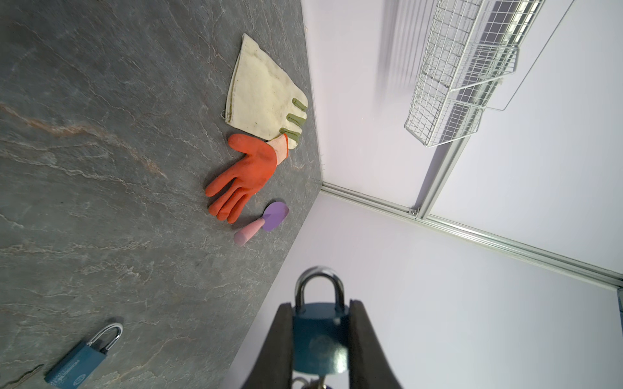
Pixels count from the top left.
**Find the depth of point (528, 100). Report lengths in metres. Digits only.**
0.425

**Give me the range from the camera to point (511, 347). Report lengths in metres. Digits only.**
0.599

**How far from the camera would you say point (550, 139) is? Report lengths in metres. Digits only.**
0.461

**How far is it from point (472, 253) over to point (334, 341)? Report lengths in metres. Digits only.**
0.855

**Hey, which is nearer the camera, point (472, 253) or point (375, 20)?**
point (375, 20)

